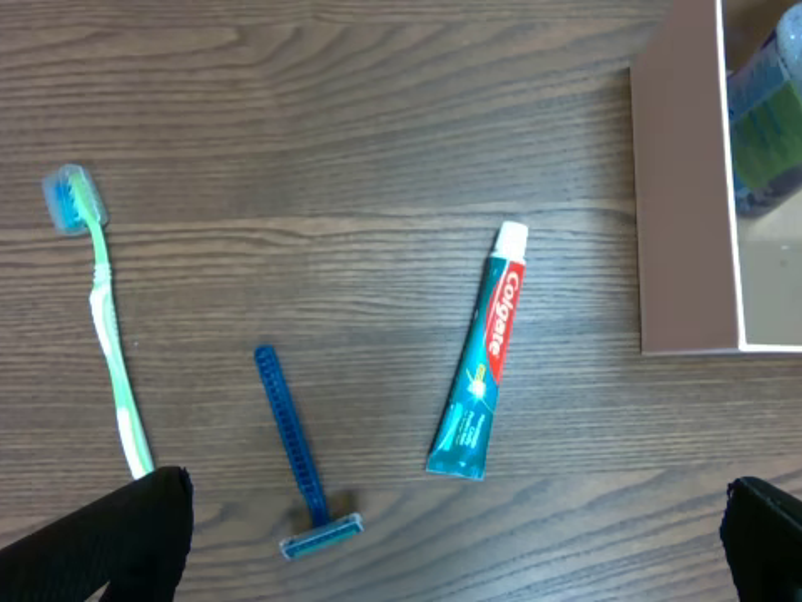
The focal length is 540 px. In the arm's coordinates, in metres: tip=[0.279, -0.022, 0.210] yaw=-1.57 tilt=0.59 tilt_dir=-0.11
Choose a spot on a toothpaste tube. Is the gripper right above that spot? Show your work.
Toothpaste tube: at (456, 454)
Going straight down, the gripper lands at: (432, 412)
Offset right in the image ≈ 0.014 m
Offset up in the image ≈ -0.022 m
Image right, in the arm's axes = (cos(yaw), sin(yaw)) = (cos(-1.57), sin(-1.57)) = (0.001, -1.000)
Image up, in the arm's axes = (-sin(yaw), cos(yaw)) = (1.000, 0.001)
Move = offset right × image right + offset up × image up = 0.014 × (0.001, -1.000) + (-0.022) × (1.000, 0.001) = (-0.022, -0.014) m
Target = tip + move = (0.279, -0.022) + (-0.022, -0.014) = (0.257, -0.036) m
Length of the move = √((-0.022)² + (-0.014)²) = 0.026 m
Lined up (within 0.02 m)? 0.026 ≥ 0.02, so no
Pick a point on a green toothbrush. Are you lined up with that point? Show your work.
Green toothbrush: at (79, 214)
Going straight down, the gripper lands at: (432, 412)
Offset right in the image ≈ -0.199 m
Offset up in the image ≈ 0.108 m
Image right, in the arm's axes = (cos(yaw), sin(yaw)) = (cos(-1.57), sin(-1.57)) = (0.001, -1.000)
Image up, in the arm's axes = (-sin(yaw), cos(yaw)) = (1.000, 0.001)
Move = offset right × image right + offset up × image up = -0.199 × (0.001, -1.000) + 0.108 × (1.000, 0.001) = (0.108, 0.199) m
Target = tip + move = (0.279, -0.022) + (0.108, 0.199) = (0.387, 0.177) m
Length of the move = √(0.108² + 0.199²) = 0.226 m
Lined up (within 0.02 m)? 0.226 ≥ 0.02, so no
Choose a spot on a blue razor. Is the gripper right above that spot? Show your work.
Blue razor: at (331, 532)
Going straight down, the gripper lands at: (432, 412)
Offset right in the image ≈ -0.052 m
Offset up in the image ≈ -0.062 m
Image right, in the arm's axes = (cos(yaw), sin(yaw)) = (cos(-1.57), sin(-1.57)) = (0.001, -1.000)
Image up, in the arm's axes = (-sin(yaw), cos(yaw)) = (1.000, 0.001)
Move = offset right × image right + offset up × image up = -0.052 × (0.001, -1.000) + (-0.062) × (1.000, 0.001) = (-0.062, 0.052) m
Target = tip + move = (0.279, -0.022) + (-0.062, 0.052) = (0.217, 0.030) m
Length of the move = √((-0.062)² + 0.052²) = 0.081 m
Lined up (within 0.02 m)? 0.081 ≥ 0.02, so no
